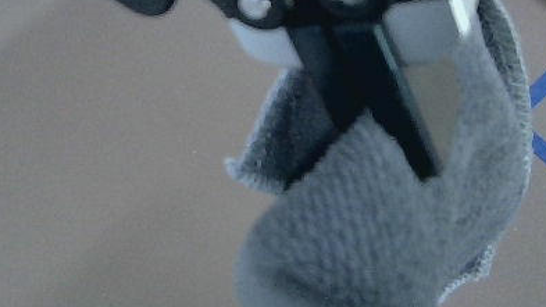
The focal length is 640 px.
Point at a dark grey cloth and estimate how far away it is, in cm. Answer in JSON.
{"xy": [352, 254], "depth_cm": 11.0}
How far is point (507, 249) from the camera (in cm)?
33.3
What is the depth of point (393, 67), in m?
0.103
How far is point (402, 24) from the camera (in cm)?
9.8
